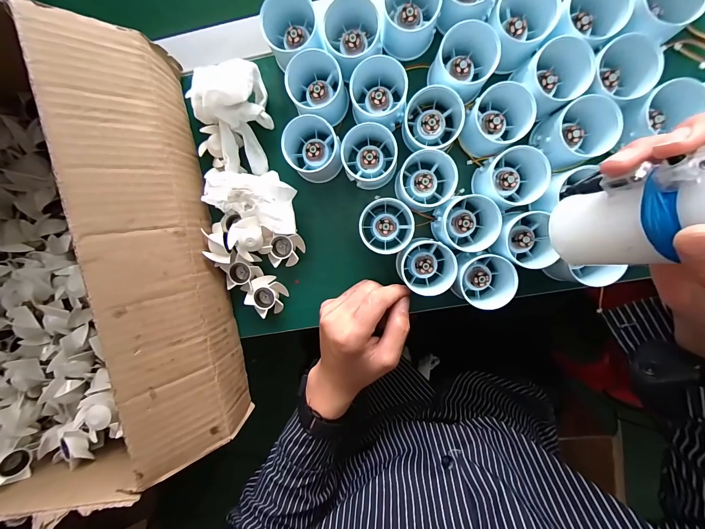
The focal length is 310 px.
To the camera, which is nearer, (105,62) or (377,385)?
(105,62)

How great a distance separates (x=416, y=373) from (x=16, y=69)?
542 mm

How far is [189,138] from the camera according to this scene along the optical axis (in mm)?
331

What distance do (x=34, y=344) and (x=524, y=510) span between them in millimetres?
583

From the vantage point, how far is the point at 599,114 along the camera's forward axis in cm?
27.9

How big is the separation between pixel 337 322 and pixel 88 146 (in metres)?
0.247

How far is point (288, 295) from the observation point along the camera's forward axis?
0.353m

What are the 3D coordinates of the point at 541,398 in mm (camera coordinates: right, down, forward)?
(278, 198, 456)

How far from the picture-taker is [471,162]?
1.051ft

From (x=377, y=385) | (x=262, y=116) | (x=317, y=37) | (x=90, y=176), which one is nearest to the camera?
(x=90, y=176)

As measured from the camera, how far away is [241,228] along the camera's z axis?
315mm

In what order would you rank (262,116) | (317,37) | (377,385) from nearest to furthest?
1. (317,37)
2. (262,116)
3. (377,385)

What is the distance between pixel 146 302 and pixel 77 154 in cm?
12.5

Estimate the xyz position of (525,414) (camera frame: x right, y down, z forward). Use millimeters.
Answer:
(270, 236, 486)

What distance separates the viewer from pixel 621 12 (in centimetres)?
26.3

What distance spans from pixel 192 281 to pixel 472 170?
0.989 ft

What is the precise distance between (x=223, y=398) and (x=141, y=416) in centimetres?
7.0

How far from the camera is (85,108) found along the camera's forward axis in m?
0.245

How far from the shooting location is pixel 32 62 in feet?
0.747

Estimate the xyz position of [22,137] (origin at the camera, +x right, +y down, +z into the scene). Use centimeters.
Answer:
(-33.3, -12.8, 31.3)

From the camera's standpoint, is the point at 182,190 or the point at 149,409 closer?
the point at 149,409

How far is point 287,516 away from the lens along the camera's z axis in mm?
343

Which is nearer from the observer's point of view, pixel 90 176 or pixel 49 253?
pixel 90 176
